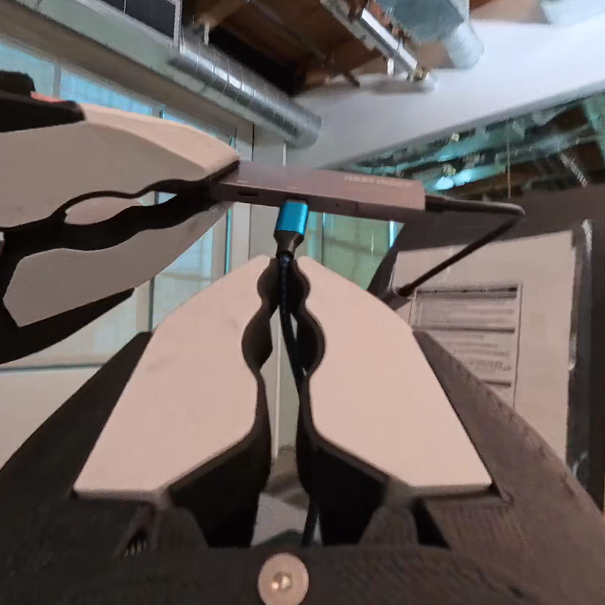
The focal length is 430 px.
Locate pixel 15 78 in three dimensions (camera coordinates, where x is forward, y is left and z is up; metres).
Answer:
(0.114, 0.082, 0.064)

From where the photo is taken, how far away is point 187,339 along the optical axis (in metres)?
0.09

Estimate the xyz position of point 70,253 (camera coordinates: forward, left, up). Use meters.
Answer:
(0.136, 0.077, 0.017)

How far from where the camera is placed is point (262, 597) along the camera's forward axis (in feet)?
0.17

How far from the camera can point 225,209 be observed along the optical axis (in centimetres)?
16.2

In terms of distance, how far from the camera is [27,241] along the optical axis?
133mm

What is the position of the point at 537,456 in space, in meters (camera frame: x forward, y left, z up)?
(0.071, -0.037, -0.024)

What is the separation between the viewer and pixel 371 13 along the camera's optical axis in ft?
7.72

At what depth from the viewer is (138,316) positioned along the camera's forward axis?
126.78 inches

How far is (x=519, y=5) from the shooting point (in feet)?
8.60

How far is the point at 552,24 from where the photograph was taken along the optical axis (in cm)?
249.4

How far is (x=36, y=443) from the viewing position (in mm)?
71

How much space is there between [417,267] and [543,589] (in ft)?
1.72
